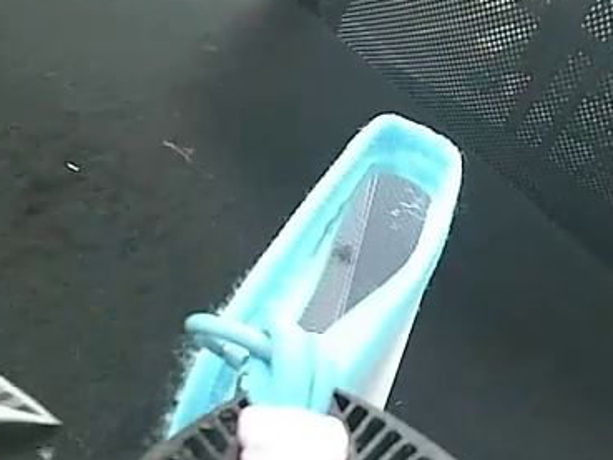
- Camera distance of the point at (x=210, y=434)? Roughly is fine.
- 119mm.
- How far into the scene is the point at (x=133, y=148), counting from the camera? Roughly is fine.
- 470mm.
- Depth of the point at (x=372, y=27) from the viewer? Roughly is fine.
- 597mm.
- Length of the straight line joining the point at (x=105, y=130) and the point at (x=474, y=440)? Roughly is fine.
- 286mm.
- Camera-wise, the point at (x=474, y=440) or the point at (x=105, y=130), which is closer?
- The point at (x=474, y=440).
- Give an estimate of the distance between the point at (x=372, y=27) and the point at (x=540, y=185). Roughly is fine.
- 180mm.
